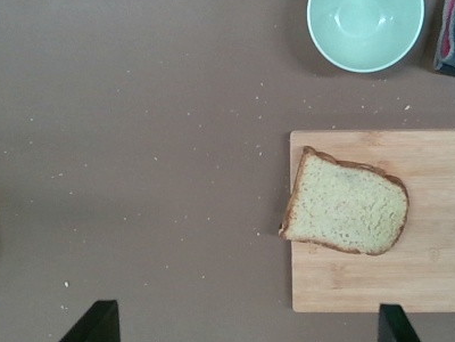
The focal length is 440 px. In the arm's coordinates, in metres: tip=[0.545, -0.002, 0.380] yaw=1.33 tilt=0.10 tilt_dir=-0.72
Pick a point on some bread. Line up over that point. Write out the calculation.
Bread: at (348, 208)
Spot straight below the gripper: (283, 139)
Gap right in the picture ≈ 0.078 m
Gap up in the picture ≈ -0.077 m
Picture right, in the arm's axes = (cos(yaw), sin(yaw)) = (cos(1.33), sin(1.33)) = (0.238, 0.971)
Picture up, in the arm's axes = (-sin(yaw), cos(yaw)) = (-0.971, 0.238)
Move = gap right * picture right + gap up * picture up = 0.078 * (0.238, 0.971) + (-0.077) * (-0.971, 0.238) = (0.093, 0.057) m
Target = tip + move = (0.545, -0.002) + (0.093, 0.057) = (0.638, 0.055) m
Length of the move = sqrt(0.093^2 + 0.057^2) = 0.109 m
Lined up before the move (within 0.02 m)? 0.109 >= 0.02, so no
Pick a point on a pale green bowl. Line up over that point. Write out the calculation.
Pale green bowl: at (365, 9)
Spot straight below the gripper: (283, 139)
Gap right in the picture ≈ 0.094 m
Gap up in the picture ≈ 0.150 m
Picture right, in the arm's axes = (cos(yaw), sin(yaw)) = (cos(1.33), sin(1.33)) = (0.238, 0.971)
Picture up, in the arm's axes = (-sin(yaw), cos(yaw)) = (-0.971, 0.238)
Move = gap right * picture right + gap up * picture up = 0.094 * (0.238, 0.971) + 0.150 * (-0.971, 0.238) = (-0.123, 0.127) m
Target = tip + move = (0.545, -0.002) + (-0.123, 0.127) = (0.422, 0.125) m
Length of the move = sqrt((-0.123)^2 + 0.127^2) = 0.177 m
Lined up before the move (within 0.02 m)? 0.177 >= 0.02, so no
